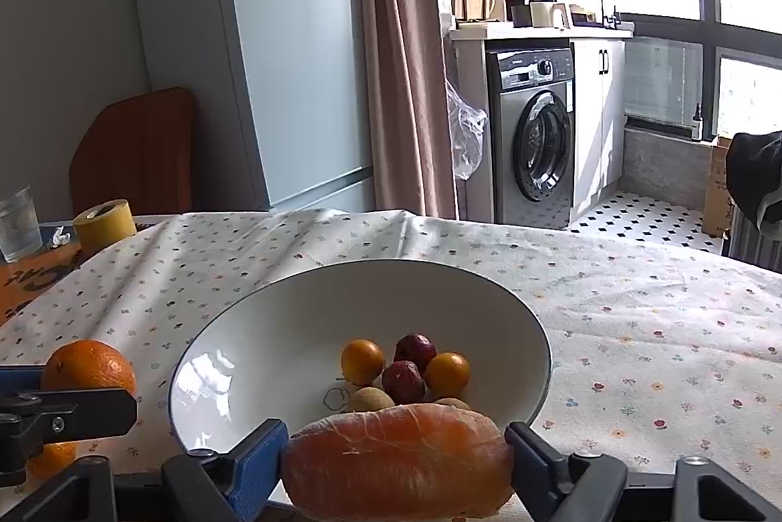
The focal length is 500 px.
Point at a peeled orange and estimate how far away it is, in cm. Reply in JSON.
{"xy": [396, 463], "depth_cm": 12.3}
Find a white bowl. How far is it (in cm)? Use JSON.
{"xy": [263, 336], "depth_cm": 31.7}
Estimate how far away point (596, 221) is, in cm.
217.1
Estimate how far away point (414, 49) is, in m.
1.146
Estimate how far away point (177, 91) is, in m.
1.051
